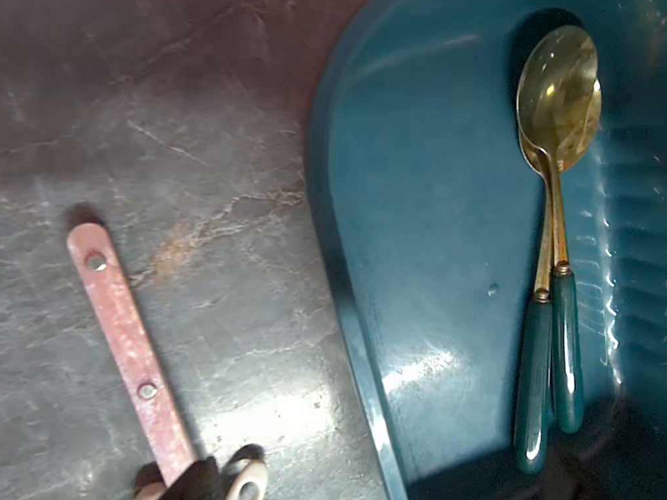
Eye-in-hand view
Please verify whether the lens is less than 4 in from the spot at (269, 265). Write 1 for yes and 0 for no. 0
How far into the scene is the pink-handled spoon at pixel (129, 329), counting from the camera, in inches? 6.4
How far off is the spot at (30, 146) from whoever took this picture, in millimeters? 152
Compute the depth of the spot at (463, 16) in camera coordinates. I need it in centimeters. 16.8
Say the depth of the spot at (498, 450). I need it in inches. 8.9
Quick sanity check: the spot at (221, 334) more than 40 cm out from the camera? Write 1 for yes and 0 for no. 0
